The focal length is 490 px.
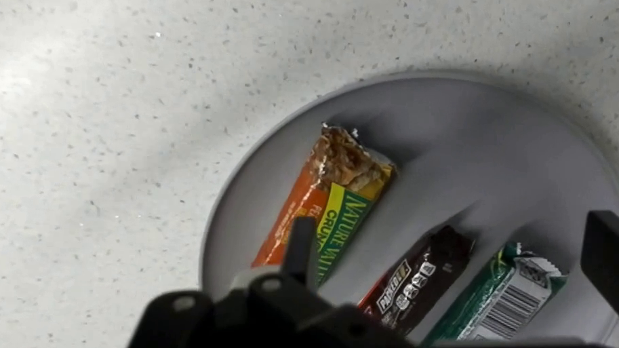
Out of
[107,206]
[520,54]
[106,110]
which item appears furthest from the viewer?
[107,206]

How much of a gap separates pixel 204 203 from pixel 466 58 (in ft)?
0.57

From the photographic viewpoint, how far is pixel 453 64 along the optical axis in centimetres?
26.7

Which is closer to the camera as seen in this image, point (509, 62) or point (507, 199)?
point (509, 62)

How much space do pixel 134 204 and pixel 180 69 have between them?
0.287 ft

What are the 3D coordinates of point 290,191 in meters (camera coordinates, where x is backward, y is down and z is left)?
(-0.293, 0.010, 0.011)

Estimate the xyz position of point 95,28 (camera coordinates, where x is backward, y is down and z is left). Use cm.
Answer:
(-27.2, -7.6, 11.1)

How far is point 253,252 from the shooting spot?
0.31m

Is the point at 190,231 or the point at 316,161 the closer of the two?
the point at 316,161

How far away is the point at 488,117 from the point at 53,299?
0.960ft

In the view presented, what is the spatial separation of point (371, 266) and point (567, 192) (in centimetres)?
12.8

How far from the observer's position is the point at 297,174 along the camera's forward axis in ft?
0.95

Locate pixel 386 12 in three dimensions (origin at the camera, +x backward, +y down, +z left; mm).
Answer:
(-259, -85, -41)

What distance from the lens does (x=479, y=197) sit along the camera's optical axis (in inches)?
11.43

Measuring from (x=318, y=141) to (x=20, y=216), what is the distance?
187 mm

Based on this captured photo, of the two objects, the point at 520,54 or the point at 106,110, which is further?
the point at 106,110

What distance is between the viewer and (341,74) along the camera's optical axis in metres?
0.27

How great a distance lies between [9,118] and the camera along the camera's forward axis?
0.29m

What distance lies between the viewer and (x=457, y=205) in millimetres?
293

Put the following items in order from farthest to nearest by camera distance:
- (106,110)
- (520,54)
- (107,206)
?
1. (107,206)
2. (106,110)
3. (520,54)

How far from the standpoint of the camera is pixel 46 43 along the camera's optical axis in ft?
0.91

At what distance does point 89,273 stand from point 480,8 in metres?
0.28

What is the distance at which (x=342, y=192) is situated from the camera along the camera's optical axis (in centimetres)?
26.6
